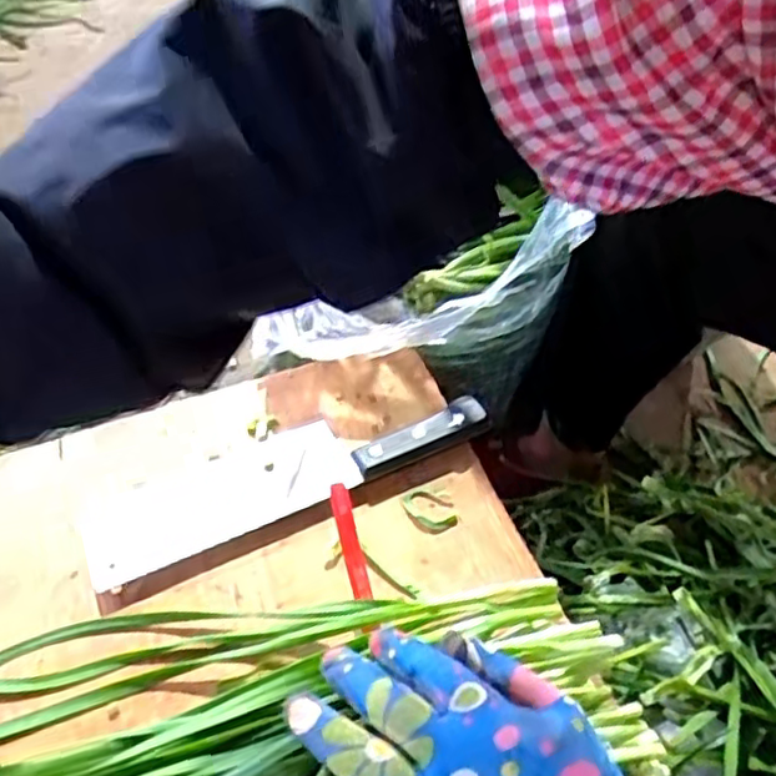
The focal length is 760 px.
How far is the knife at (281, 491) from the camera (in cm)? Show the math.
Opposite edges: (86, 561), (472, 397)
Actual size across the line of sight ≈ 28.4 cm
Size in the image = √((472 - 86)² + (561 - 397)²) = 419 px
Distance from the camera = focal length · actual size / size in the image = 760 · 28.4 / 419 = 51.5 cm
